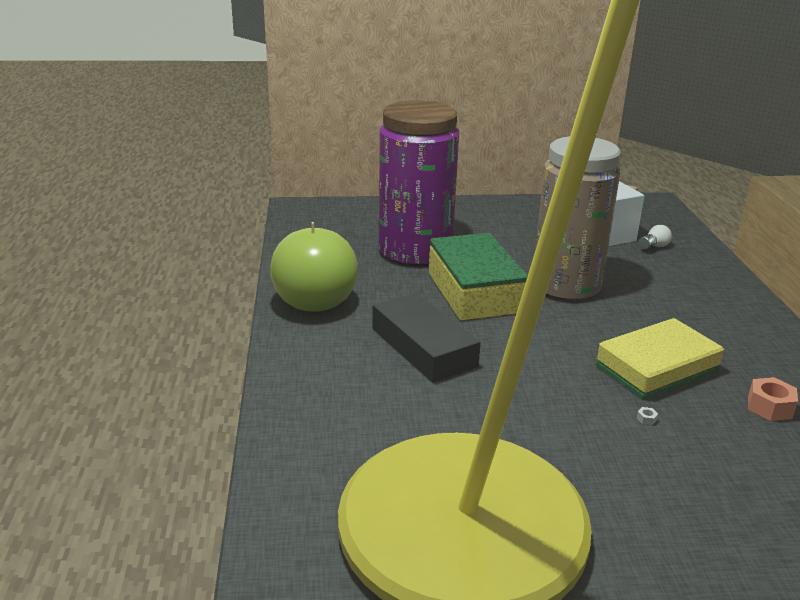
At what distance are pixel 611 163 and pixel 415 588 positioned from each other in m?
0.424

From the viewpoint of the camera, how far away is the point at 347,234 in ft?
2.962

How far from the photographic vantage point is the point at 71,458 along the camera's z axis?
5.846 ft

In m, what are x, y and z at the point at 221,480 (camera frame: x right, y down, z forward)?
(-0.380, 0.384, 1.731)

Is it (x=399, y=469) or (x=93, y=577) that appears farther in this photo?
(x=93, y=577)

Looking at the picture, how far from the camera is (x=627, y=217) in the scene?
88.0cm

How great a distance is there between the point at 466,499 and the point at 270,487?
137mm

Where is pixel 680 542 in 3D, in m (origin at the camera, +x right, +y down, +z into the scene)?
(0.177, 0.153, 0.511)

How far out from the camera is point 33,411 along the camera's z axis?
1.924 meters

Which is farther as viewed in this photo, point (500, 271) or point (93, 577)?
point (93, 577)

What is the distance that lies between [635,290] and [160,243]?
2.203 meters

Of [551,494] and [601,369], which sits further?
[601,369]

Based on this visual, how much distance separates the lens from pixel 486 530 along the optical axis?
49.2 centimetres

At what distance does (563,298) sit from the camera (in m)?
0.775

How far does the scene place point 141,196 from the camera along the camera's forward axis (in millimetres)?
3091

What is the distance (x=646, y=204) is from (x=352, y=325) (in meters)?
0.458

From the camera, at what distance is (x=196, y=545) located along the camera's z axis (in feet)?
5.151
